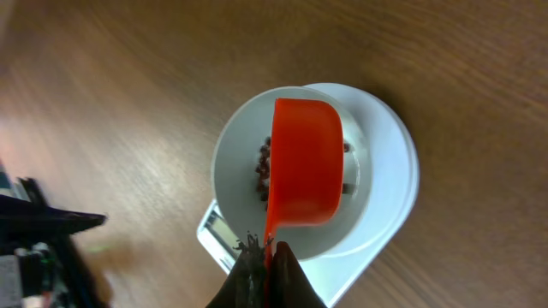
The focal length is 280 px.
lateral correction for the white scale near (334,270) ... Right.
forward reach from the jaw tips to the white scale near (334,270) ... 9.8 centimeters.
